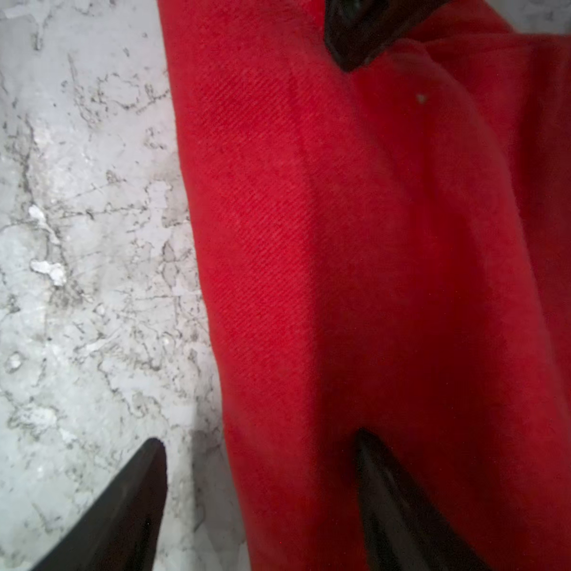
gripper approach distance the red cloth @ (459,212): 3.2 centimeters
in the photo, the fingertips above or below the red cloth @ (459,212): below
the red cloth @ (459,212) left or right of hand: right
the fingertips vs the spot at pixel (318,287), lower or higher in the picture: lower
